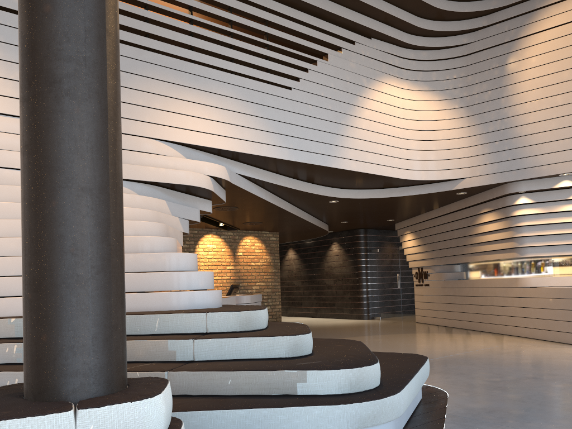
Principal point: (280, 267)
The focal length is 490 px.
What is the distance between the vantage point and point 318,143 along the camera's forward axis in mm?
7415

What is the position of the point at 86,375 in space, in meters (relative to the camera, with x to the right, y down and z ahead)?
(-0.70, 0.39, 1.79)

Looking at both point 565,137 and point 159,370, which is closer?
point 159,370

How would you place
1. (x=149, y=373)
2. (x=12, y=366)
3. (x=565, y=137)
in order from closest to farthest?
1. (x=149, y=373)
2. (x=12, y=366)
3. (x=565, y=137)

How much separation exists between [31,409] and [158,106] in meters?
4.89

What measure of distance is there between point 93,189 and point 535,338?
8715 millimetres

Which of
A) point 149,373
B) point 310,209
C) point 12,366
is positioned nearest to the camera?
point 149,373

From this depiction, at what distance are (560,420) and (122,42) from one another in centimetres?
580

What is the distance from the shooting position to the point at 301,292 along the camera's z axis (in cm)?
1664

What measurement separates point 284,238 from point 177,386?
11962mm

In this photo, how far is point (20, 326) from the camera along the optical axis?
4.00 meters

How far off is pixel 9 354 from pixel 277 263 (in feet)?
31.5

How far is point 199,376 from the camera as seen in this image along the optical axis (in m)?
3.27

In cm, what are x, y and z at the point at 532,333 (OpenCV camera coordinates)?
(445, 115, 868)

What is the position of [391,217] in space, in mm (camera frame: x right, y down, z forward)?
(2788, -1261, 12369)

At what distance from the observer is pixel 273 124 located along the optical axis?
6911 mm

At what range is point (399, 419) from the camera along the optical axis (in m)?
3.51

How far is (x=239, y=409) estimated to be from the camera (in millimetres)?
2957

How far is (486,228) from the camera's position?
946cm

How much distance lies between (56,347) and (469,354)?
6525 millimetres

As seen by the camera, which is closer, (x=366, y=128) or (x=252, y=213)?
(x=366, y=128)

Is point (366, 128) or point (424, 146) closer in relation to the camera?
point (366, 128)

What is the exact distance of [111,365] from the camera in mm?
1863
